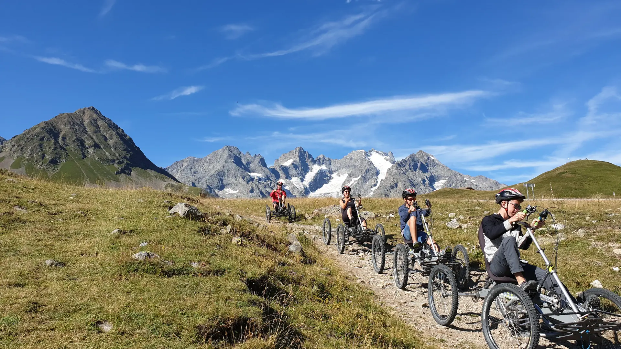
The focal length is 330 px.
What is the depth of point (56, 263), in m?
6.062
